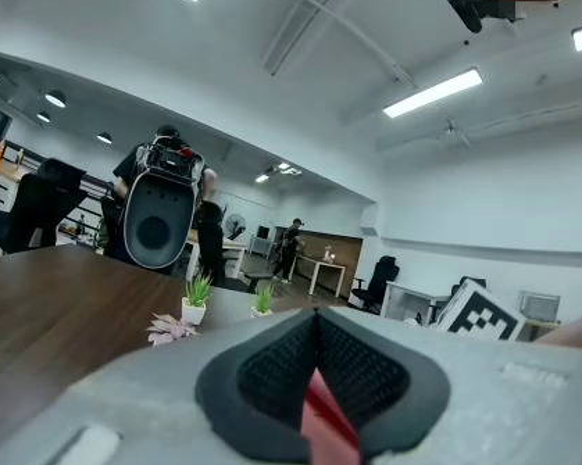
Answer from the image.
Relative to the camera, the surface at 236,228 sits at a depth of 196.0 inches.
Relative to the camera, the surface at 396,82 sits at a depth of 83.3 inches.
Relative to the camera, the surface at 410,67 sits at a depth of 71.2 inches.
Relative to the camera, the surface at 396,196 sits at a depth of 134.0 inches.
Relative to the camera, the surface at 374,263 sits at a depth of 147.1 inches.
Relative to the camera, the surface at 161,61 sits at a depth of 77.4 inches.
